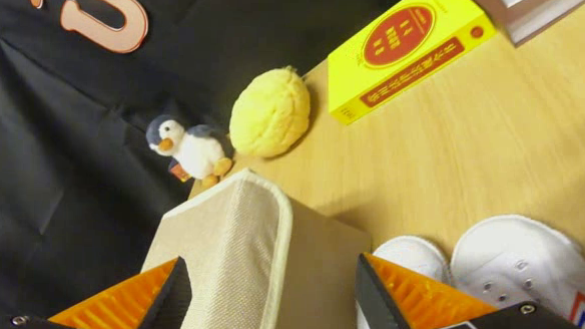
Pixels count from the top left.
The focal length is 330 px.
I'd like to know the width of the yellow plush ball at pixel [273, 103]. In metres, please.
around 0.129 metres
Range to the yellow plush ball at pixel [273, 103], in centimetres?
around 52.5 centimetres
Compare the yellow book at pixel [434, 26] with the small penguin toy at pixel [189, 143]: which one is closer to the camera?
the yellow book
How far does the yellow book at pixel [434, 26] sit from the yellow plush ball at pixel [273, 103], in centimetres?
around 27.9 centimetres
